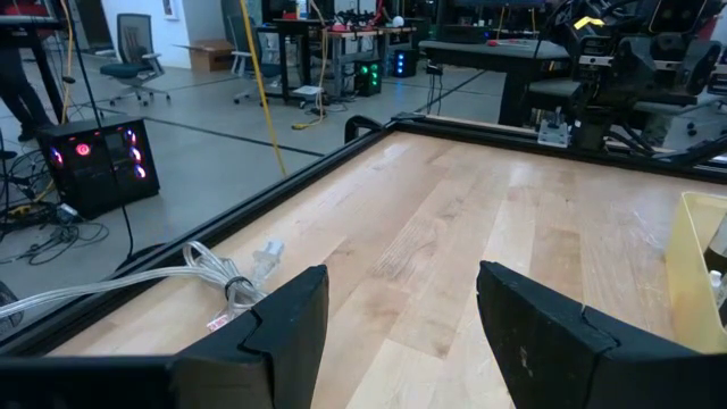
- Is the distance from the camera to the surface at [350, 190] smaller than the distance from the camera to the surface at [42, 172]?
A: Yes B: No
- A
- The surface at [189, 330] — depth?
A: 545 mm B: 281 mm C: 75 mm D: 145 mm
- B
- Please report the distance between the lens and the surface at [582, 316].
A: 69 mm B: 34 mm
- A
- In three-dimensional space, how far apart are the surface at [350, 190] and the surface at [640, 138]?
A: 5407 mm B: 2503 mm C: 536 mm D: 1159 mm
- C
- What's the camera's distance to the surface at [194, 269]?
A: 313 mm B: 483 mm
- A
